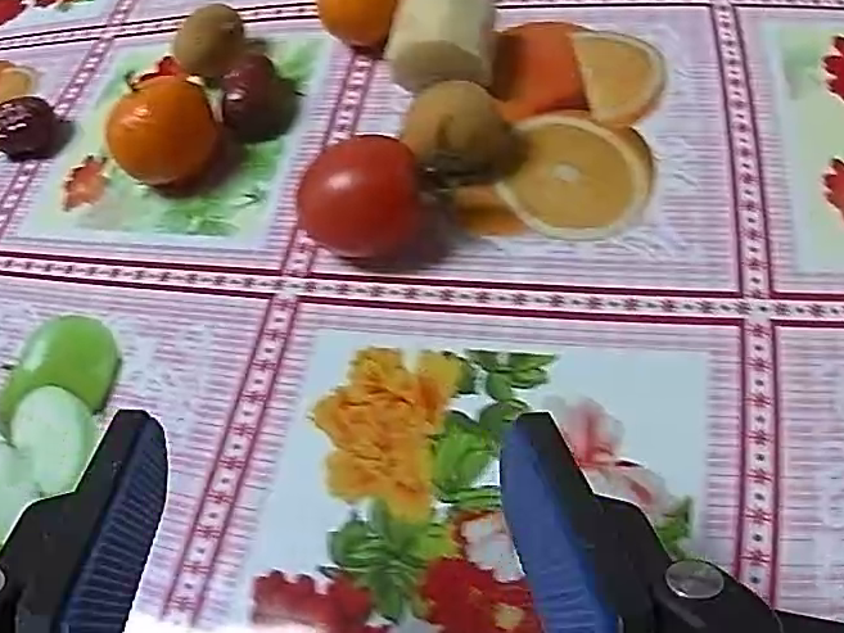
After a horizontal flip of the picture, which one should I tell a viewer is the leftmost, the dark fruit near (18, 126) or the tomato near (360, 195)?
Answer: The tomato.
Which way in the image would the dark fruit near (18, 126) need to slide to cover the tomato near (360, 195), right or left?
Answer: Right.
